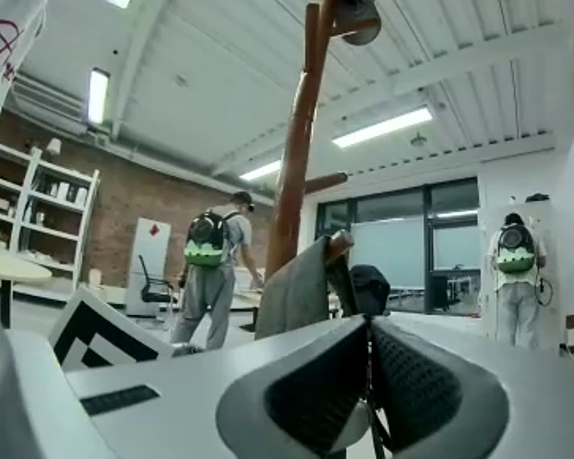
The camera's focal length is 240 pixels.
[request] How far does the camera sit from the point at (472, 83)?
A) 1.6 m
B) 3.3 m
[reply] A
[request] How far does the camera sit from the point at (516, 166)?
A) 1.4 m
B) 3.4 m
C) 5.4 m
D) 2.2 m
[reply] D
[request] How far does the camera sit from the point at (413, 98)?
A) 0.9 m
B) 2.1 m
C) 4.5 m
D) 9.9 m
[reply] B
